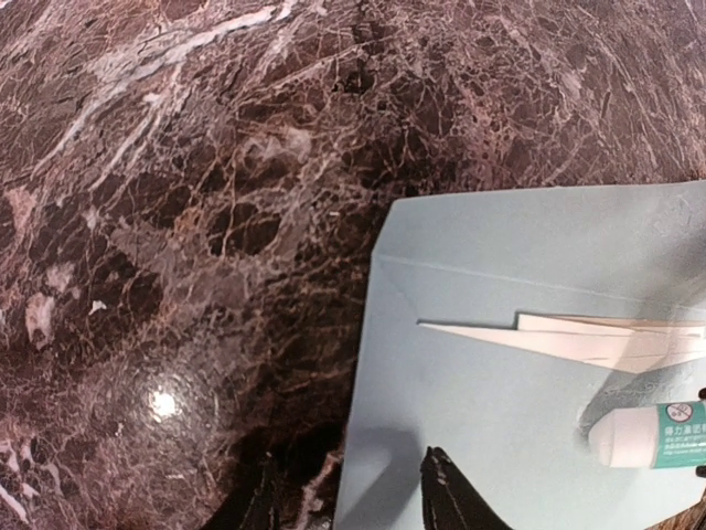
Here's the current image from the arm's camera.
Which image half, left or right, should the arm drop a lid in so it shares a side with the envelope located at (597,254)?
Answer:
Right.
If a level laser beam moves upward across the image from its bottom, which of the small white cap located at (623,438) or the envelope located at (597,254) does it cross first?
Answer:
The small white cap.
